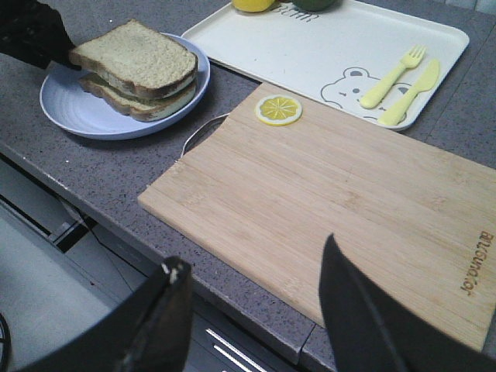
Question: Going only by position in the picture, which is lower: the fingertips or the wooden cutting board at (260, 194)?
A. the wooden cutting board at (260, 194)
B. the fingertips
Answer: B

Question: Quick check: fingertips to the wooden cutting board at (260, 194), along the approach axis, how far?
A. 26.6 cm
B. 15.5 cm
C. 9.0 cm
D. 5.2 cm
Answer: A

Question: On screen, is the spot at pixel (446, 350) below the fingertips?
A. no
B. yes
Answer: B

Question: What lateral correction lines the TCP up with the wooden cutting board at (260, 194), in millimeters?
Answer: 11 mm to the right

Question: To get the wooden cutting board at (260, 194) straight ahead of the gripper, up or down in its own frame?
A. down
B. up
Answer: A

